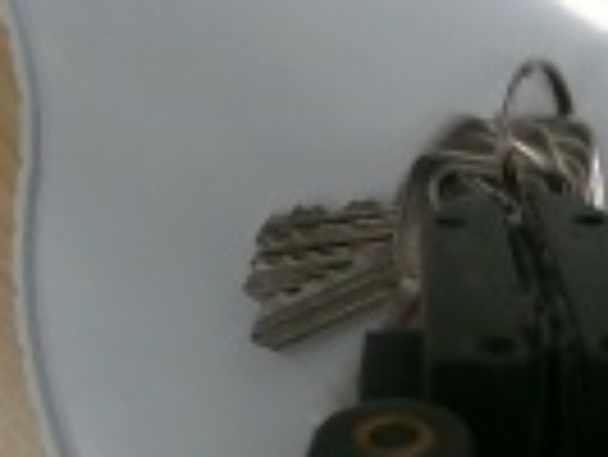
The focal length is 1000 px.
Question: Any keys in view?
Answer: Yes.

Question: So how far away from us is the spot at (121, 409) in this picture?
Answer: ~16.2 cm.

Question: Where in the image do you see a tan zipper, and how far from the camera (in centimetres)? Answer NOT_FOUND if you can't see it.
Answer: NOT_FOUND

